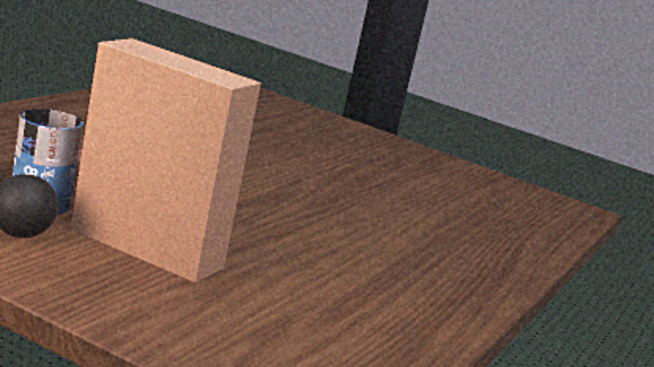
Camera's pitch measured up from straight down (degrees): 71°
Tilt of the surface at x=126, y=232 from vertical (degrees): 0°
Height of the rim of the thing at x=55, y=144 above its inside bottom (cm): 10.0 cm
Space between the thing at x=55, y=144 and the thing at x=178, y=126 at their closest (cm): 3.3 cm
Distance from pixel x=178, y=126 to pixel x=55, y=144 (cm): 16.7 cm
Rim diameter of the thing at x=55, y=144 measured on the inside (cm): 6.3 cm
